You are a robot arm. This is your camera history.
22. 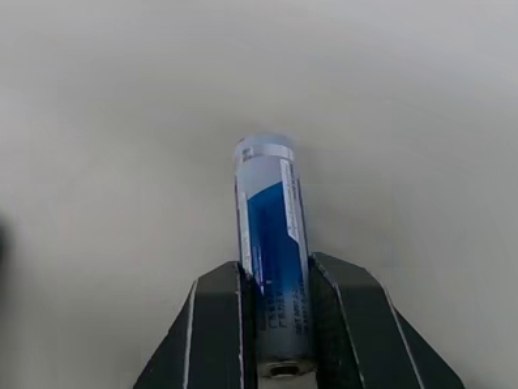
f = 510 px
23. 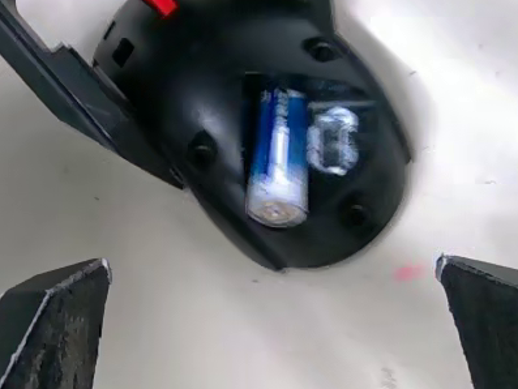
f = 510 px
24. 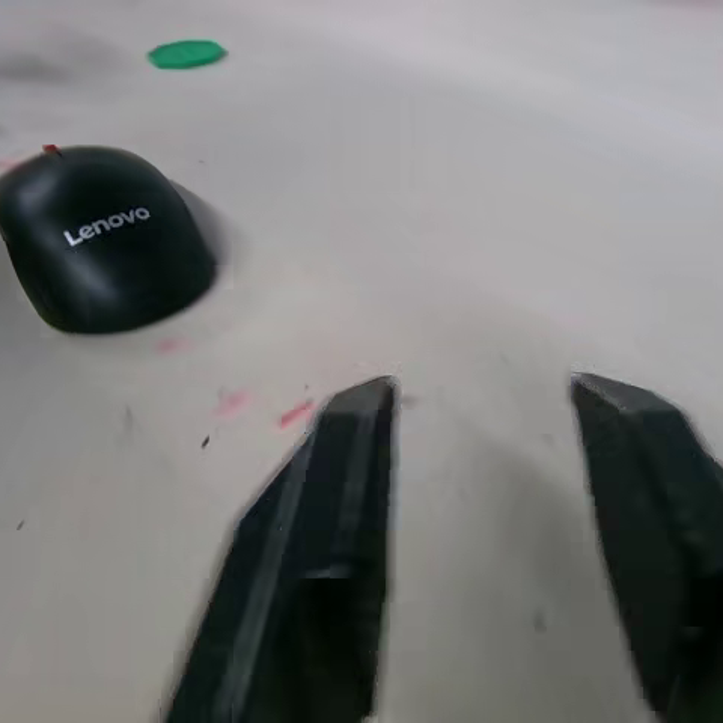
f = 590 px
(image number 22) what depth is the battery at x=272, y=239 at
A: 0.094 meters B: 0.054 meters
A: 0.094 meters
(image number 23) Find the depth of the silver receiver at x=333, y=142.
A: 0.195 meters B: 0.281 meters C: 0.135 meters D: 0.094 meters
C: 0.135 meters
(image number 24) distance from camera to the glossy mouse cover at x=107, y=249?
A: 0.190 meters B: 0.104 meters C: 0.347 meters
A: 0.190 meters
